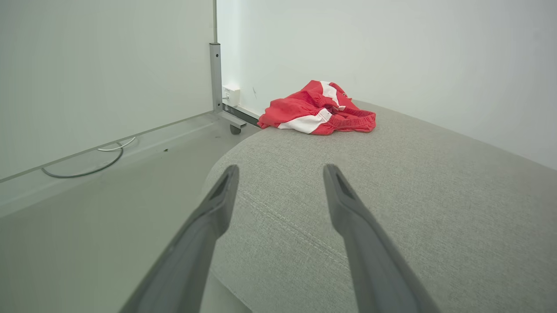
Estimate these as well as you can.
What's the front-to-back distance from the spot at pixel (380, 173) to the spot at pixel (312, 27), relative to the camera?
around 439 millimetres

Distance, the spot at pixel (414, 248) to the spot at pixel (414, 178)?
around 115 millimetres

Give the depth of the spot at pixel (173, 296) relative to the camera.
around 54 millimetres

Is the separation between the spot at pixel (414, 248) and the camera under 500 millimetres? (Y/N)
Y

